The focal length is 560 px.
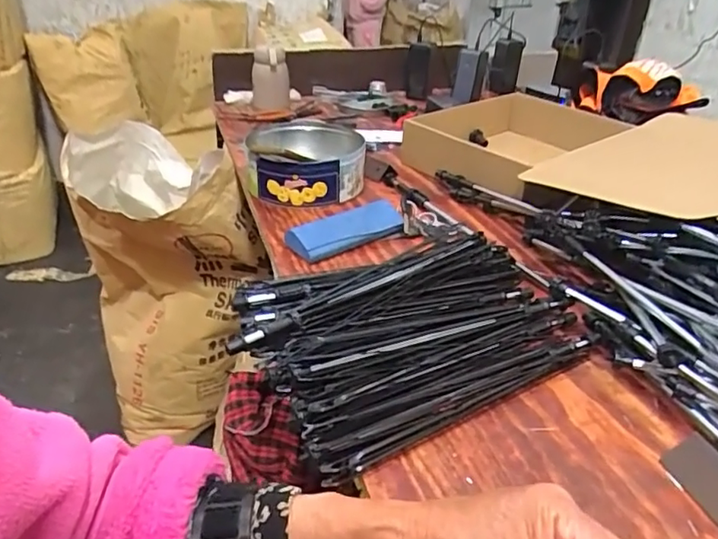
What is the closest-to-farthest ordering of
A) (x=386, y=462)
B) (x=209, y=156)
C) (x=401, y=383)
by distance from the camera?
(x=386, y=462) → (x=401, y=383) → (x=209, y=156)

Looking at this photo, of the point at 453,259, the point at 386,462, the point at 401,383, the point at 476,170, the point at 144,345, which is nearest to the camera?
the point at 386,462

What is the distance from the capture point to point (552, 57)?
6.338 feet

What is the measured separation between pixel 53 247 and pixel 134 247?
137.5cm

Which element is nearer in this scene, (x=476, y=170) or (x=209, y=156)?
(x=476, y=170)

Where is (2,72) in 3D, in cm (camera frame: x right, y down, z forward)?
(-140.5, -77.5, 218.8)

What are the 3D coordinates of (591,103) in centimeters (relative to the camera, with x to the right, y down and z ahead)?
(50.2, -35.7, 119.8)

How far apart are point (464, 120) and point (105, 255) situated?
0.881m

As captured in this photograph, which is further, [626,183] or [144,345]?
[144,345]

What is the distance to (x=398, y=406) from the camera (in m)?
0.491

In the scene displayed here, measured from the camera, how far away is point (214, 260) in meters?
1.271

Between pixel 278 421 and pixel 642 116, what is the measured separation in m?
0.938

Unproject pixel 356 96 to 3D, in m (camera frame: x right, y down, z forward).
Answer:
(-0.007, -0.469, 1.503)

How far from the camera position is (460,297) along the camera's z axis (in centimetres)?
62.7

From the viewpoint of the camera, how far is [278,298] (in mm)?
612

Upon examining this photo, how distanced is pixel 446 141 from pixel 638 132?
1.189 feet

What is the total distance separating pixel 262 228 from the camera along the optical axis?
2.687 feet

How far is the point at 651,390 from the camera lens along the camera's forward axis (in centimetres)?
54.1

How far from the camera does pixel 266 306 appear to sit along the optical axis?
23.97 inches

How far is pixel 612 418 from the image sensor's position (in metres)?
0.514

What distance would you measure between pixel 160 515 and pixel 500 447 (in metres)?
0.286

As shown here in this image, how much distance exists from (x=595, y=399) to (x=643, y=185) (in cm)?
57.2

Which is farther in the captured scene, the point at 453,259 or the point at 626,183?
the point at 626,183
